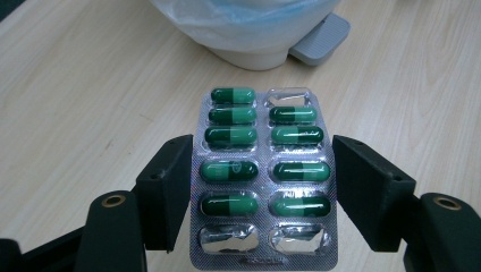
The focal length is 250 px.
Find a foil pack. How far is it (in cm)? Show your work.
Position in the image: (263, 175)
Opposite edges: (191, 179), (335, 179)
Span in the image = 335 - 191 = 144 px
Physical span ≈ 4.9 cm
Distance from the camera = focal length * physical span / span in the image = 250 * 4.9 / 144 = 8.5 cm
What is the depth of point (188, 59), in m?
0.292
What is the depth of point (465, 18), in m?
0.295
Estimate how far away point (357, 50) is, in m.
0.286
